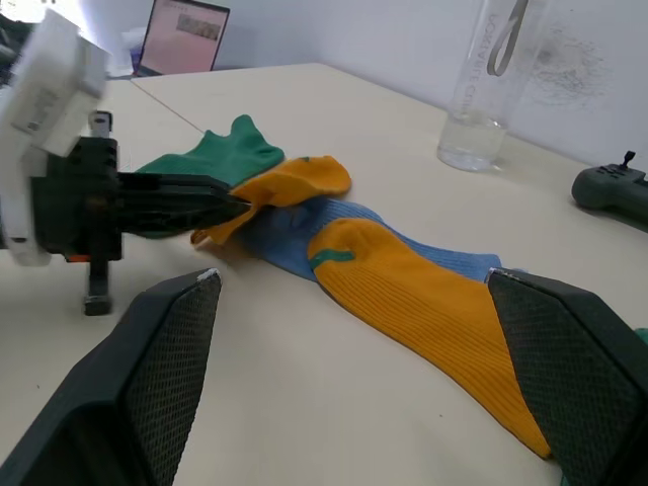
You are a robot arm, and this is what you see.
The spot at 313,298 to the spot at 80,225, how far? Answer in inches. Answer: 5.3
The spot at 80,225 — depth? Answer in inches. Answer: 7.4
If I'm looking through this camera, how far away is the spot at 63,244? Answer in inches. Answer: 7.5
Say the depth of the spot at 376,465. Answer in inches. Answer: 6.7
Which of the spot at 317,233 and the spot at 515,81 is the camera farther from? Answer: spot at 515,81
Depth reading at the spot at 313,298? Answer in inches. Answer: 10.0
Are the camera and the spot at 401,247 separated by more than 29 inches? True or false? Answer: false
